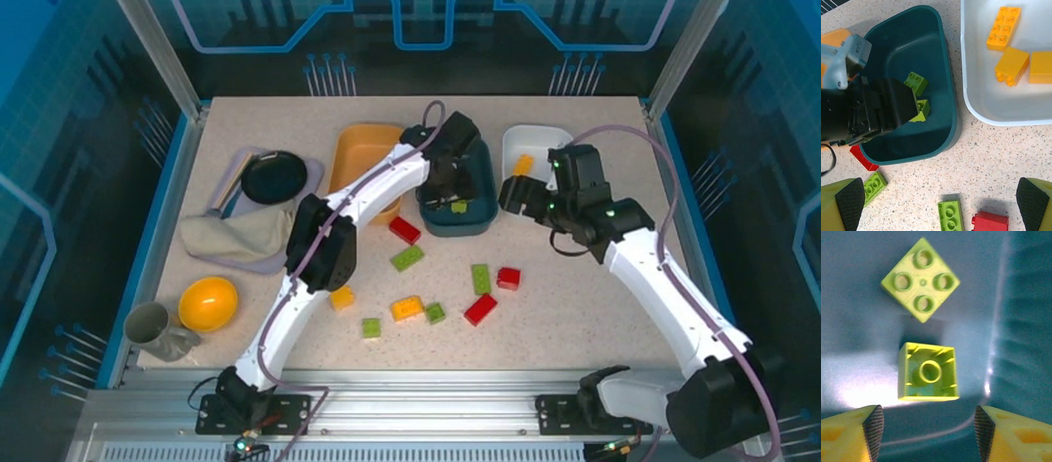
- the teal tub at (830, 327) sideways correction: Left 6 centimetres
- fingertip-to-upturned green brick at (927, 371) displacement: Left 0 centimetres, then up 0 centimetres, then forward 3 centimetres
- vertical gripper jog to the teal tub at (830, 327) in wrist frame: Up 3 centimetres
